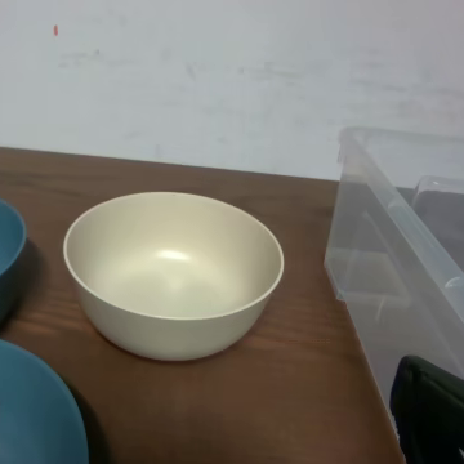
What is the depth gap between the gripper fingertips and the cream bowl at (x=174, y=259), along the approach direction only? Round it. About 27 cm.
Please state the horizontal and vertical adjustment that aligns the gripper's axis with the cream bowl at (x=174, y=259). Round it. Left by 1 cm, then down by 12 cm.
